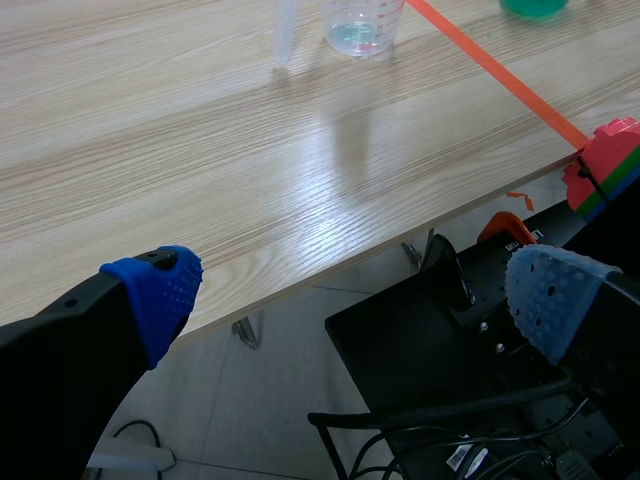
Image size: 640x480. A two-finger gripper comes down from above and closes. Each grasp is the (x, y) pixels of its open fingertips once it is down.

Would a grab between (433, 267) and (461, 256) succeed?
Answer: Yes

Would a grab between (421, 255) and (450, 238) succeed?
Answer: Yes

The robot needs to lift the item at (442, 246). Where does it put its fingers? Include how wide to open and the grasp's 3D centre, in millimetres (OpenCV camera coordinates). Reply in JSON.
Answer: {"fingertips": [[442, 273], [463, 260]], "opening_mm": 33, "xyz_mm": [166, 25, 505]}

